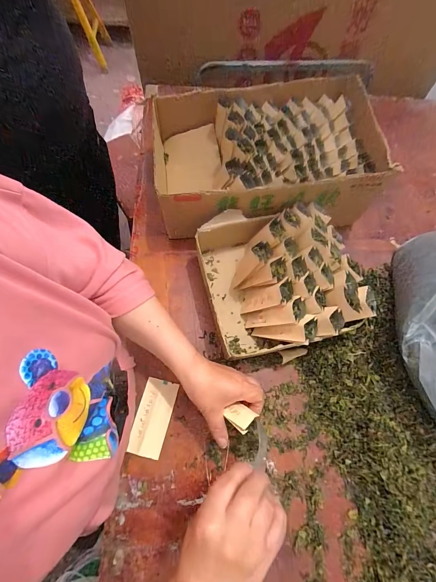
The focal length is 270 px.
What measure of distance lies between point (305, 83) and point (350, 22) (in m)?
0.261

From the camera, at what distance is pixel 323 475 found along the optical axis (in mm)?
413

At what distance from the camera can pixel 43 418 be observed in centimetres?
24.0

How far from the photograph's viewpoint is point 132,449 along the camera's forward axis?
0.404 m

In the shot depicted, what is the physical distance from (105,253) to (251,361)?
0.937 feet

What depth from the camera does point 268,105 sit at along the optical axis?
0.522 meters

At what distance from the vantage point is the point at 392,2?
0.575m

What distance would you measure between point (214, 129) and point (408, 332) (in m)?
0.494

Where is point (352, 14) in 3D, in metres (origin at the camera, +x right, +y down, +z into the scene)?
(0.291, -0.595, 0.587)

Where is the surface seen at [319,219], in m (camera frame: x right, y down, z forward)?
(0.166, -0.117, 0.447)

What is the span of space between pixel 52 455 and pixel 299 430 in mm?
345

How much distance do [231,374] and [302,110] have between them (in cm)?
52.1

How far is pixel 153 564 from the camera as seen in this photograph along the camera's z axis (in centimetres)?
36.3

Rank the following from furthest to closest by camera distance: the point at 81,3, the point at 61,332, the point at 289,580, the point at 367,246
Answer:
the point at 81,3
the point at 367,246
the point at 289,580
the point at 61,332

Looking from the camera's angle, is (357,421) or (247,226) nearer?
(357,421)

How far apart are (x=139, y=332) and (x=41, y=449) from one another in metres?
0.155

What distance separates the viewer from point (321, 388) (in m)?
0.446

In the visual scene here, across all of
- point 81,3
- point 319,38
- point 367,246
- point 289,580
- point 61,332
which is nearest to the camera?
point 61,332

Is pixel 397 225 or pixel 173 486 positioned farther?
pixel 397 225

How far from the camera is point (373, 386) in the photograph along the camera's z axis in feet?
1.360

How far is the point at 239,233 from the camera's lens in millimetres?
508

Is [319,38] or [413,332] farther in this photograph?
[319,38]

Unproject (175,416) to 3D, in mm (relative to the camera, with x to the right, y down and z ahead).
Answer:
(-68, 199, 433)
